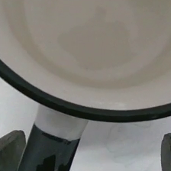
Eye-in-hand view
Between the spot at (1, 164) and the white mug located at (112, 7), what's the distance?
0.080 m
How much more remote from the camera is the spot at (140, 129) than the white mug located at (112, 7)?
0.031 m
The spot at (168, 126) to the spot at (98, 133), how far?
0.038 m
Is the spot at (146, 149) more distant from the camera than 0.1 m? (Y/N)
Y
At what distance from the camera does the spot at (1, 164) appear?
0.118 m
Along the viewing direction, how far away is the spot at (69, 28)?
0.146 m
